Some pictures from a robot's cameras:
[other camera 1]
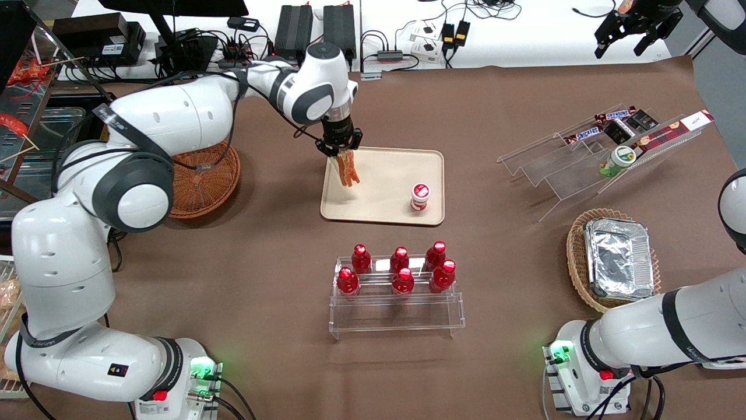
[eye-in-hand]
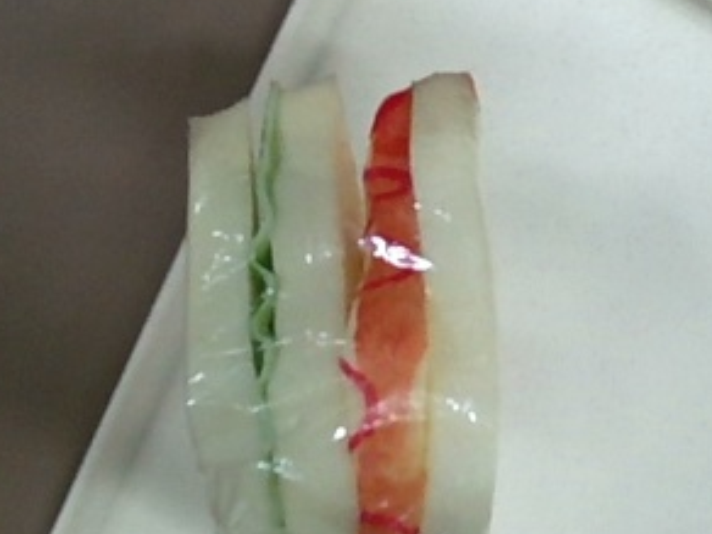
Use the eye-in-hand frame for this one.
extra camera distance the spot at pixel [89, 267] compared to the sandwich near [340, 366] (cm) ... 16.5
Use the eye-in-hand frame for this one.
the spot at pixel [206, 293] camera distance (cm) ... 13.6
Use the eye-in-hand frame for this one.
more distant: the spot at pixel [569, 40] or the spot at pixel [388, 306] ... spot at pixel [569, 40]
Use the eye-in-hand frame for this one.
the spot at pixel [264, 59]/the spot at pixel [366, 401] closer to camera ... spot at pixel [366, 401]
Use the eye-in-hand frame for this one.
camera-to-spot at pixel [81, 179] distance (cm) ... 28.2
